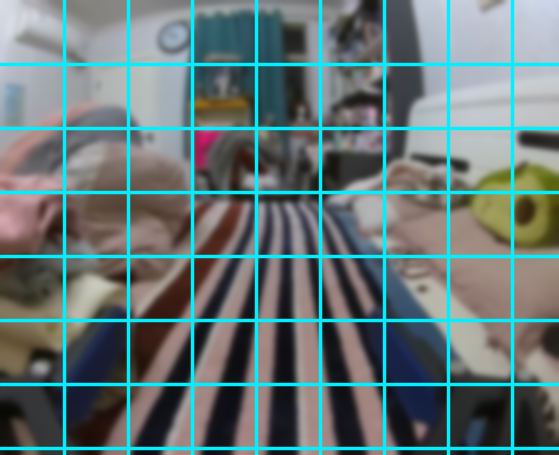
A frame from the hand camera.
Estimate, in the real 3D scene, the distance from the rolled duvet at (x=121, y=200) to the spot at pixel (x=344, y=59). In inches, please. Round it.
99
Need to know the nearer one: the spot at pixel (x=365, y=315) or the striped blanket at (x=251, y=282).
spot at pixel (x=365, y=315)
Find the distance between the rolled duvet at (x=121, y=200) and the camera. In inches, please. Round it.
25
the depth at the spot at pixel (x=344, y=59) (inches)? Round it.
91
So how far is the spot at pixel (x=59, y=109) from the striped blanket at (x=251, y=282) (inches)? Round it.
122
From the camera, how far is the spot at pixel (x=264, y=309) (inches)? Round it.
20
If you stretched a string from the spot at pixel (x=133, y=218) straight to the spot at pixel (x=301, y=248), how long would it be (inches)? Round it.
19
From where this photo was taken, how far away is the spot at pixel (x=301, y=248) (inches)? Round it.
34
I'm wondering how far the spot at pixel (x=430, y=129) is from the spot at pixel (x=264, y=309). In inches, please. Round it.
52
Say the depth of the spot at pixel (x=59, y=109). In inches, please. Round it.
85
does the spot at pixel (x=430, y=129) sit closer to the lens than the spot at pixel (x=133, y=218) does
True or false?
false
